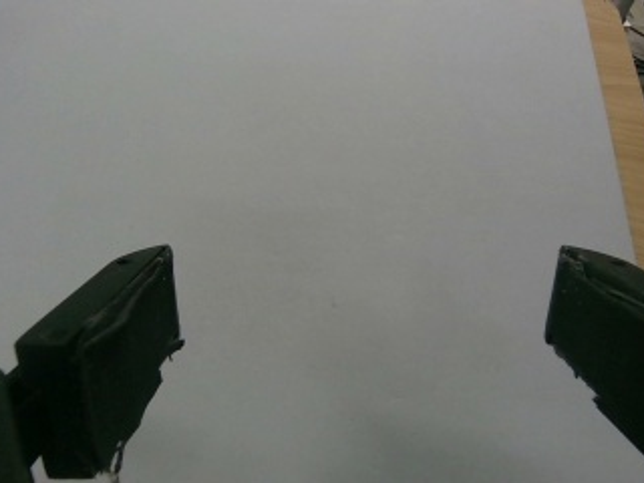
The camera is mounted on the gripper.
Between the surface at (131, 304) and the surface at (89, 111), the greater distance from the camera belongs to the surface at (89, 111).
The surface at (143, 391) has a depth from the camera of 7.8 centimetres.
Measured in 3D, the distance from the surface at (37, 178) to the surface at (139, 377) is 16.5 centimetres.
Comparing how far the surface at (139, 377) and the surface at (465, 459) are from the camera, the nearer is the surface at (139, 377).
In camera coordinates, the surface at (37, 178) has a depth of 19.8 centimetres.
